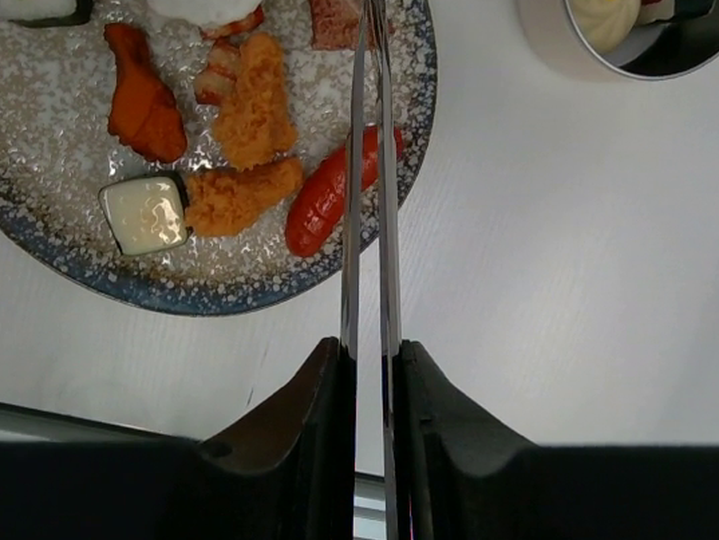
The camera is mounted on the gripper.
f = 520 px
how far the speckled plate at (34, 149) from gripper fingers
Measure in millimeters.
260

Looking at the gripper, is the red sausage at (316, 212) off to its left or its right?
left

If the hand keeps moving straight where it points, how far until the fingertips are level with the red sausage at (316, 212), in millimeters?
143

